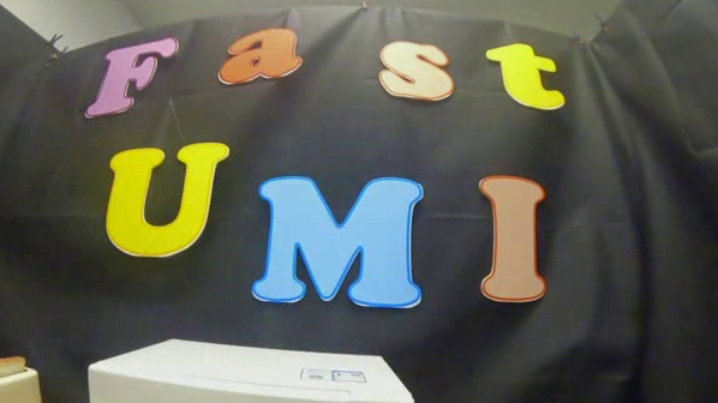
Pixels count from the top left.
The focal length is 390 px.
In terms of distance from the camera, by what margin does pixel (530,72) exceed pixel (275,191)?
5.3 inches
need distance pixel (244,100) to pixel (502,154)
24.2 inches
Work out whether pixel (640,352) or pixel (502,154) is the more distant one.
pixel (502,154)
